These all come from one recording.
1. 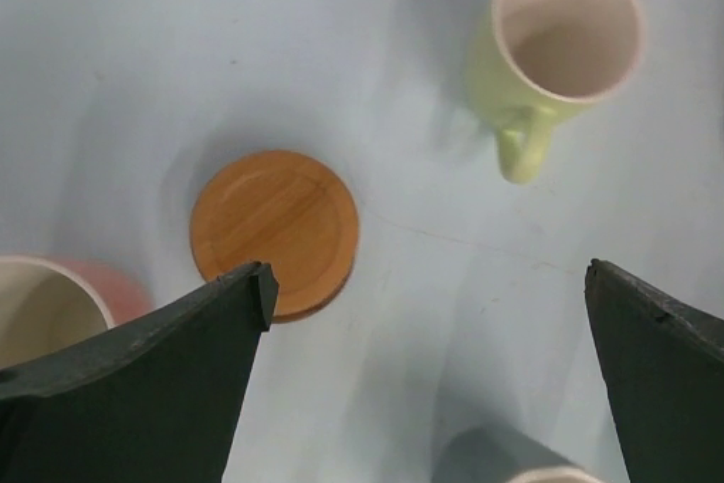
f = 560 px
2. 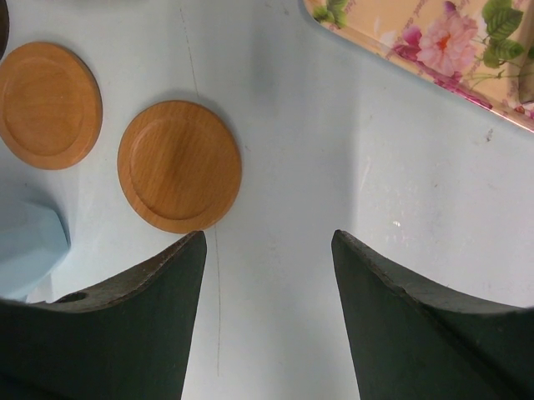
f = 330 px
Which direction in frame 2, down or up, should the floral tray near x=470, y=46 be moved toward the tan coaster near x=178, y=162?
down

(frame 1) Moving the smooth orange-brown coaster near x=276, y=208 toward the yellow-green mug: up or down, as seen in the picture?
up

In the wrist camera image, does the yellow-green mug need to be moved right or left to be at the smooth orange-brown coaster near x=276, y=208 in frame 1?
left

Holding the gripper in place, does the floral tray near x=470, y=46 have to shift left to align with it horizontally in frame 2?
Yes.

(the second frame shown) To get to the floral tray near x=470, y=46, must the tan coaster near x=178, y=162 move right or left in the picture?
right

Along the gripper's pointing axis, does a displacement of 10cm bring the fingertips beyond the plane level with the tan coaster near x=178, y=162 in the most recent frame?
Yes.

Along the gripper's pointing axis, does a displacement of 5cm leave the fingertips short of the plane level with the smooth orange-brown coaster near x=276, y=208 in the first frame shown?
Yes.

